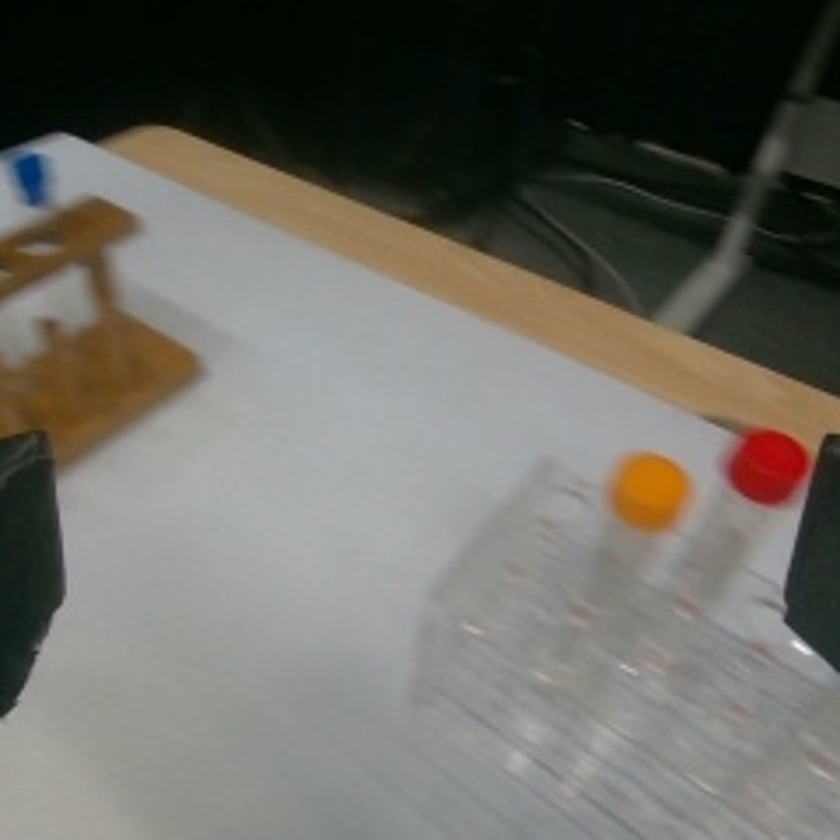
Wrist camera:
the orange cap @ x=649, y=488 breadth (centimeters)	1.9
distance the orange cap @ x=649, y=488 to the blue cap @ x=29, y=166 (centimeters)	27.9
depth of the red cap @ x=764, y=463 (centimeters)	20.5
